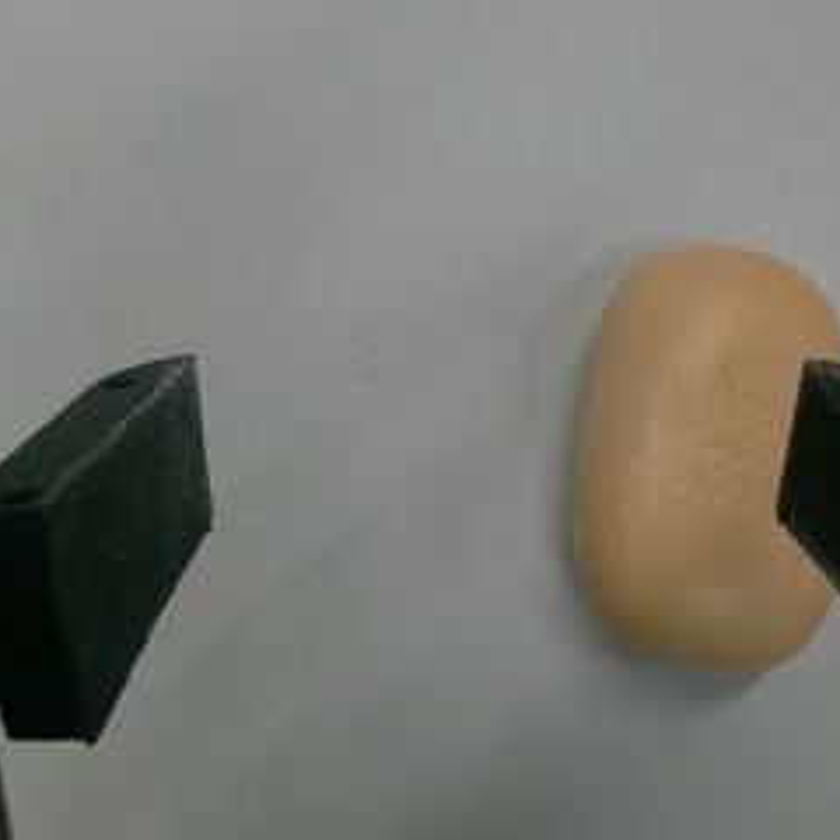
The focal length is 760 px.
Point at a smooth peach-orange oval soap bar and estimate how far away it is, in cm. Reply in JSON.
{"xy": [708, 589], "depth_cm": 14.9}
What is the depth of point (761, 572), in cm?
14.9
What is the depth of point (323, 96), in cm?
19.2
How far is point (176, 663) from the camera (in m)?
0.16
